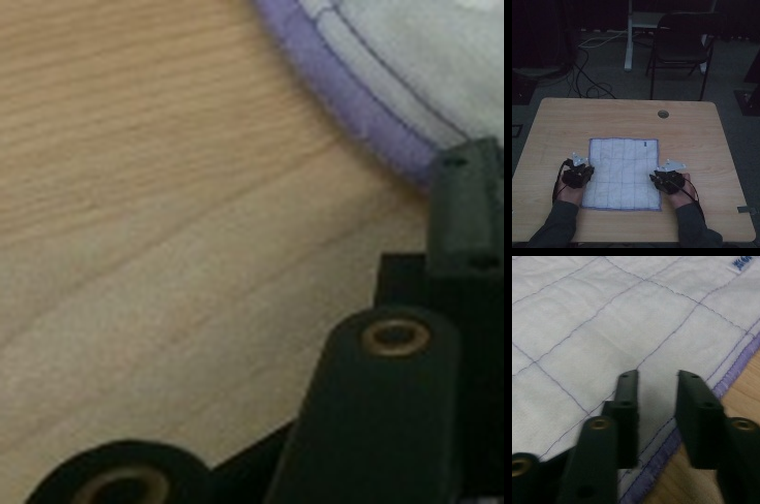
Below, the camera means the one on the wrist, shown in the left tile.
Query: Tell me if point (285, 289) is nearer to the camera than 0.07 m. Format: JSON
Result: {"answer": false}
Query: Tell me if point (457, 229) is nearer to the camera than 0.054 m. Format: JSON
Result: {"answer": false}
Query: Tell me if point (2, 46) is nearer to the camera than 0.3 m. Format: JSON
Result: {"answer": true}
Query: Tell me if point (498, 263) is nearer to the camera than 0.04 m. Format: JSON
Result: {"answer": false}
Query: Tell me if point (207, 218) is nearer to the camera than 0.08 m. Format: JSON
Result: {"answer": false}
